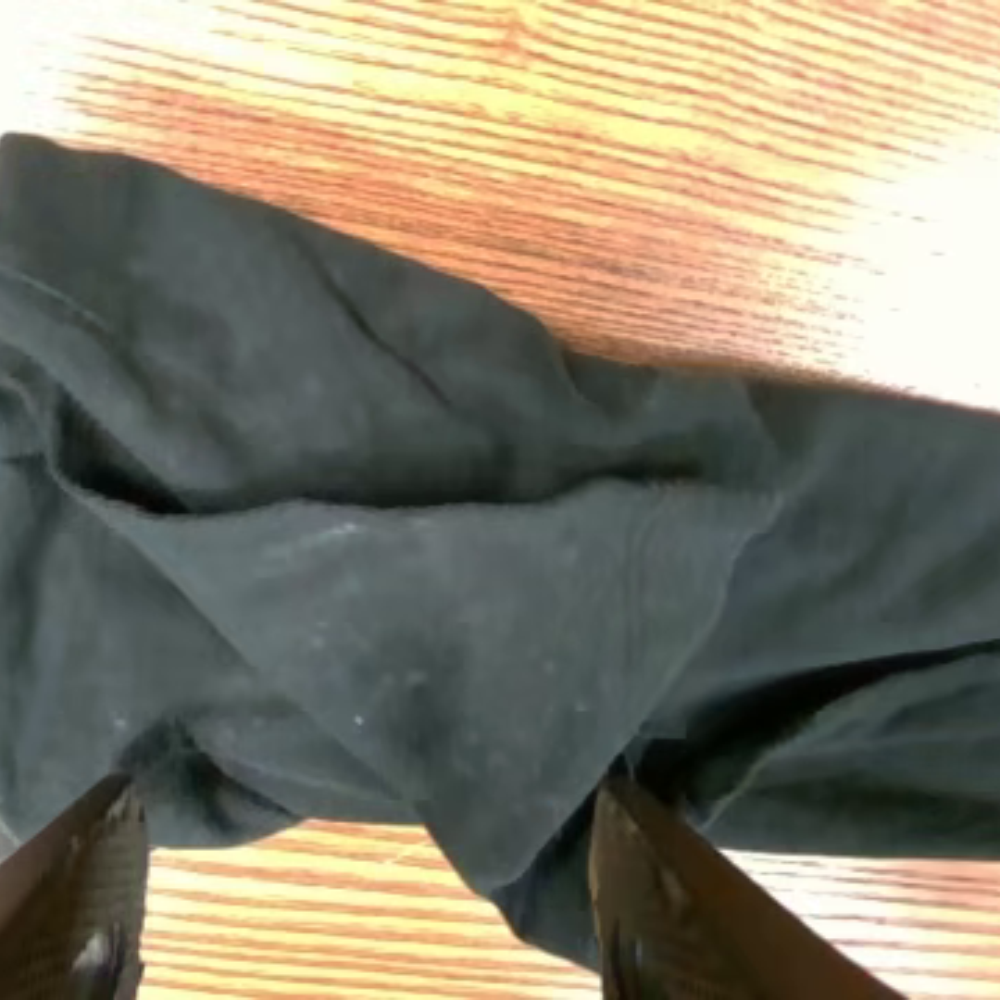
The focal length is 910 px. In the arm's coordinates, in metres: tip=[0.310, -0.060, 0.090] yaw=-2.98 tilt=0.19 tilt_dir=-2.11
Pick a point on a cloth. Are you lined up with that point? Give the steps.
Cloth: pixel (409, 568)
Going straight down, the gripper lands at: (315, 538)
Gap right in the image: about 0.018 m
Gap up in the image: about -0.007 m
Image right, in the arm's axes = (cos(yaw), sin(yaw)) = (cos(-2.98), sin(-2.98)) = (-0.987, -0.161)
Image up, in the arm's axes = (-sin(yaw), cos(yaw)) = (0.161, -0.987)
Move = gap right * image right + gap up * image up = 0.018 * (-0.987, -0.161) + (-0.007) * (0.161, -0.987) = (-0.019, 0.004) m
New position = tip + move = (0.310, -0.060) + (-0.019, 0.004) = (0.291, -0.056) m
Distance to move = sqrt((-0.019)^2 + 0.004^2) = 0.019 m
Lined up (within 0.02 m)? 0.019 < 0.02, so yes
